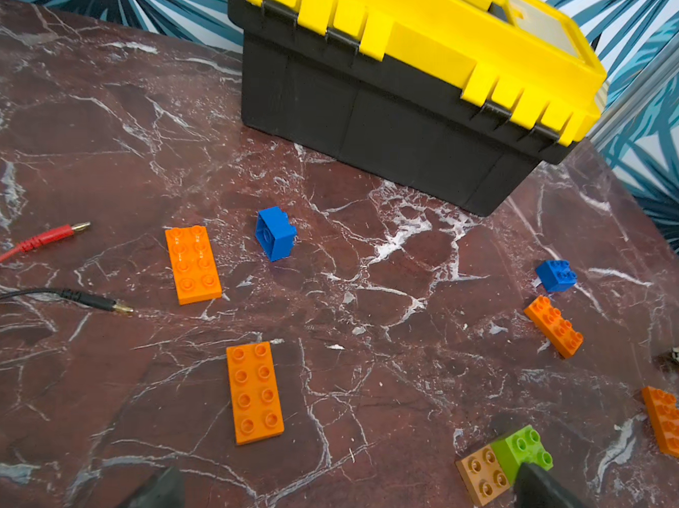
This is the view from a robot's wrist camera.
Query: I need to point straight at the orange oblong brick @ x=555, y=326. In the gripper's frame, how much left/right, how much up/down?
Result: right by 0.231 meters and down by 0.121 meters
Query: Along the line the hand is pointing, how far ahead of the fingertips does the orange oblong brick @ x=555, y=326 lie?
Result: 0.258 meters
